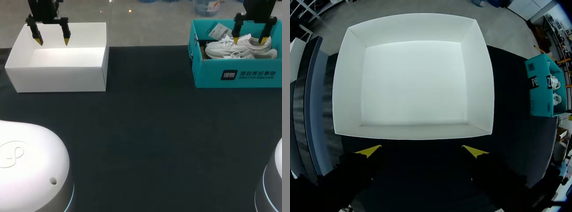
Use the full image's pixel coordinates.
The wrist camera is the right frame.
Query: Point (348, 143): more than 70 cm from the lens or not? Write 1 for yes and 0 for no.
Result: 0
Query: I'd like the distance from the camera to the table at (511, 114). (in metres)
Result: Approximately 0.376 m.
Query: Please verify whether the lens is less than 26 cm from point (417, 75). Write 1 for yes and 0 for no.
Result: 0
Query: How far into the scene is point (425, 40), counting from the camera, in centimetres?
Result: Approximately 34.5 cm.
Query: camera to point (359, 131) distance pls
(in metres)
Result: Approximately 0.230 m.
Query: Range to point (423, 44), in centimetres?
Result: Approximately 34.5 cm.
